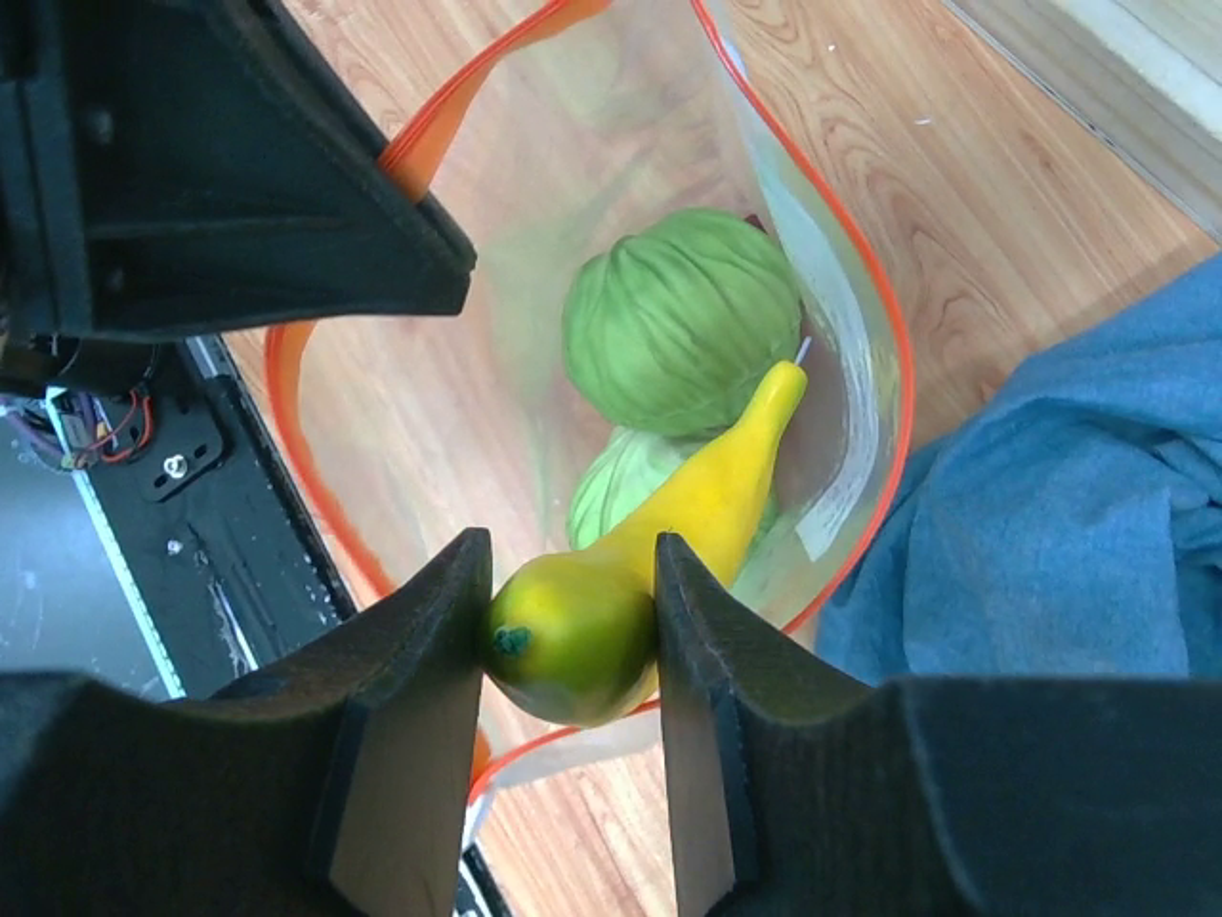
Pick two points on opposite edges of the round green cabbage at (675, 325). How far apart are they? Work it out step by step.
True size ≈ 9.0 cm
Opposite edges: (595, 406), (767, 235)
Apparent size = √((767 - 595)² + (406 - 235)²) = 243 px
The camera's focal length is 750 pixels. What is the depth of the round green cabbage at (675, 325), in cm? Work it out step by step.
Distance from the camera = focal length × true size / apparent size = 750 × 9.0 / 243 = 27.8 cm
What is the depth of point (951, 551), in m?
0.288
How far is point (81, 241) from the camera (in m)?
0.125
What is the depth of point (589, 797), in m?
0.400
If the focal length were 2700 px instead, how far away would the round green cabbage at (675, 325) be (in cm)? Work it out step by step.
Distance from the camera = focal length × true size / apparent size = 2700 × 9.0 / 243 = 100.0 cm
